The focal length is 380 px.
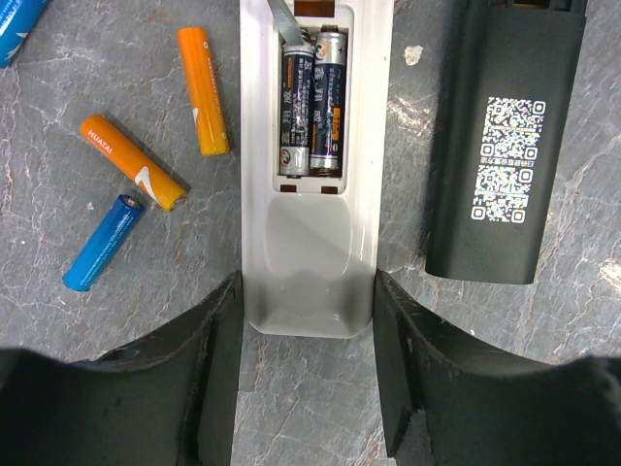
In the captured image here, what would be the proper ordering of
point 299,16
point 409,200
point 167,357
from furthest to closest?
point 409,200 → point 299,16 → point 167,357

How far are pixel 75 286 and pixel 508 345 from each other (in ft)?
0.58

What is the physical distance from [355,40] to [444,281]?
94 millimetres

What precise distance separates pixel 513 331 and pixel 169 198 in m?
0.14

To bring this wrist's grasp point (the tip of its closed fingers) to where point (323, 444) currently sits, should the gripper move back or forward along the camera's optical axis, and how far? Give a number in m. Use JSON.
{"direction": "forward", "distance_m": 0.020}

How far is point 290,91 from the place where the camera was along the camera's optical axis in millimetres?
122

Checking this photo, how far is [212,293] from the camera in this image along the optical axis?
0.12m

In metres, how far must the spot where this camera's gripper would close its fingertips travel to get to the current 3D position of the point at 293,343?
0.03

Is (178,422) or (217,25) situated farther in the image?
(217,25)

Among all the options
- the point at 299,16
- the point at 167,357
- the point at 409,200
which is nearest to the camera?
the point at 167,357

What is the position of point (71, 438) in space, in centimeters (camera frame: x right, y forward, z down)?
(-3.0, 4.6, 2.5)

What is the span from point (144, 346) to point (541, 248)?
14.2 centimetres

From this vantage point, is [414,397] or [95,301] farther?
[95,301]

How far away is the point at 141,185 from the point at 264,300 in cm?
6.1

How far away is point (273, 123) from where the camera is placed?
0.409 ft

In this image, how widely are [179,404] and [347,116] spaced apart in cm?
9.4

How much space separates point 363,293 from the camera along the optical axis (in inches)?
5.44

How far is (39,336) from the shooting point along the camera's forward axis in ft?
0.54

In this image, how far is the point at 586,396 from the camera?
0.04 meters

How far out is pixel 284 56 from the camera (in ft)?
0.40

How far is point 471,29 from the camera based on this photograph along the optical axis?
122 mm

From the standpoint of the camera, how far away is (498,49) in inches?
4.73

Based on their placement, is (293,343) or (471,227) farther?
(293,343)

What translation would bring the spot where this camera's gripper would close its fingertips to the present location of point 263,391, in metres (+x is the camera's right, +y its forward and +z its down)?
(-0.021, 0.015, 0.049)

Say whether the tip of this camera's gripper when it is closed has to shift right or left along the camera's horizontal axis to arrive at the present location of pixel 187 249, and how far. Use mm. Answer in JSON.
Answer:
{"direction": "left", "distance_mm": 49}

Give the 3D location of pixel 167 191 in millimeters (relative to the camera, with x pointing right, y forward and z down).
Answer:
(-55, 139, -15)

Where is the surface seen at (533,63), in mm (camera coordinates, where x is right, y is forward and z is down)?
(69, 120, -54)
